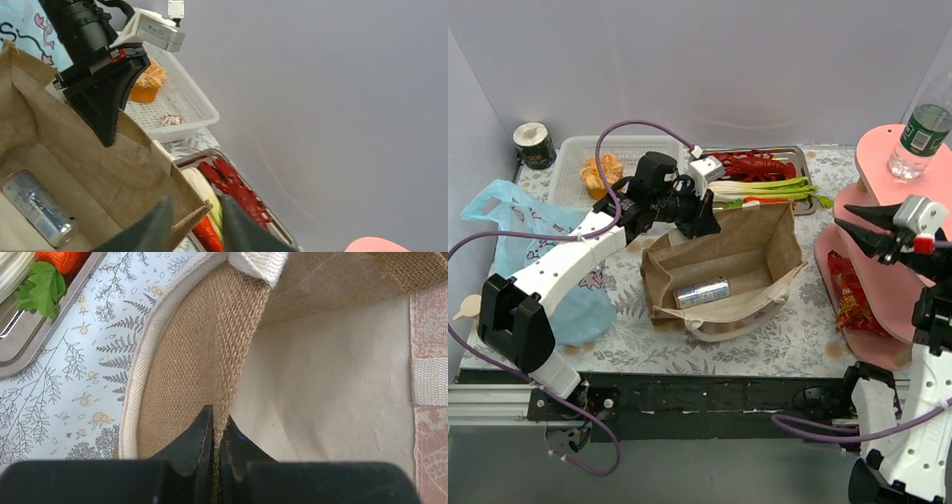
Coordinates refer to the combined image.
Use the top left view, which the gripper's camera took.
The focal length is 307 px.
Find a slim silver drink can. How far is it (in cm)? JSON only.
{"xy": [37, 205], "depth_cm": 47.8}
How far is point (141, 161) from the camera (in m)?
0.40
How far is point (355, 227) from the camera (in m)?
0.68
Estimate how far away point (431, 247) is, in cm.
58.5
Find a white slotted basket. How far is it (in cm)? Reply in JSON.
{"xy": [184, 105], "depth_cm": 82.7}
